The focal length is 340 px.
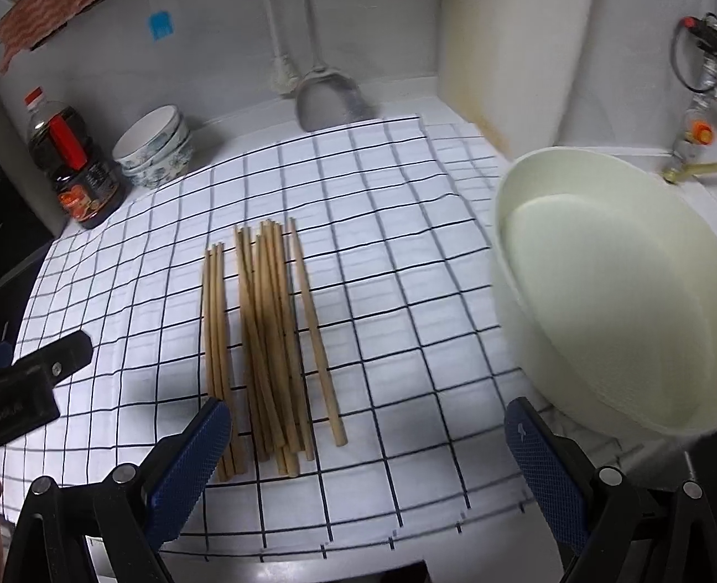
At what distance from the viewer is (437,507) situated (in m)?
0.189

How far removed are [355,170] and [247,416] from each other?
297 mm

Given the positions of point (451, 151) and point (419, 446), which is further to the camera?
point (451, 151)

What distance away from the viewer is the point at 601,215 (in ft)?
0.956

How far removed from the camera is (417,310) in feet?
0.916

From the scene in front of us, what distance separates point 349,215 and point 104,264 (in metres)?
0.334

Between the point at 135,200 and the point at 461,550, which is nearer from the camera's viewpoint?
the point at 461,550

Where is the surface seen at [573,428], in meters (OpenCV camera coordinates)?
(0.164, 0.101, 0.205)

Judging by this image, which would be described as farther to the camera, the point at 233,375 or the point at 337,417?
the point at 233,375

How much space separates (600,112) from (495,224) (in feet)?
0.920

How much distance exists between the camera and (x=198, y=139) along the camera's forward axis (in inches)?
18.66

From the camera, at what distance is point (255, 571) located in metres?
0.171

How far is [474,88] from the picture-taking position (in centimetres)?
39.7

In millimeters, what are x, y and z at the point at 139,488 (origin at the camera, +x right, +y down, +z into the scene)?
(-54, 46, 59)

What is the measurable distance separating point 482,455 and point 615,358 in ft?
0.436

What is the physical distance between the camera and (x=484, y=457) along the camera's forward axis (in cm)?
20.5

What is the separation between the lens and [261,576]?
0.169m
